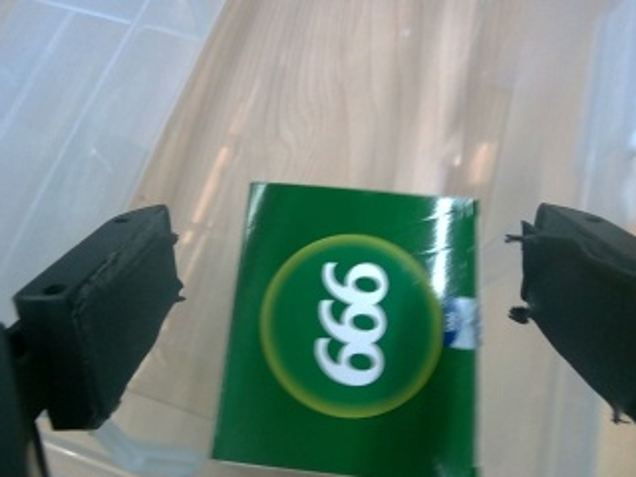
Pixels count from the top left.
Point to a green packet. (352, 336)
